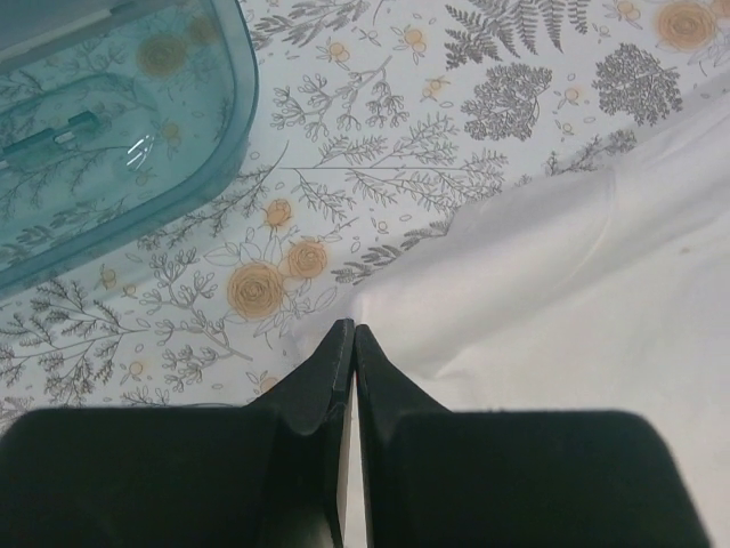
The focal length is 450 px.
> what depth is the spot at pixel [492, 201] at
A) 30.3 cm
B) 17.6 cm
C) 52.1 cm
A
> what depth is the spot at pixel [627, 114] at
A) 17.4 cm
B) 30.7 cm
B
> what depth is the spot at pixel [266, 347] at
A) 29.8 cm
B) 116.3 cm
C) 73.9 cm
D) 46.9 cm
A
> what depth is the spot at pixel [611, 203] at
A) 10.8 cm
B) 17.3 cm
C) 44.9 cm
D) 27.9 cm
D
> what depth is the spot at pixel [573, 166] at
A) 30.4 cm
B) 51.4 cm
A
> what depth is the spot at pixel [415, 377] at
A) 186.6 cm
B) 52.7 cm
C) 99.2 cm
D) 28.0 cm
D
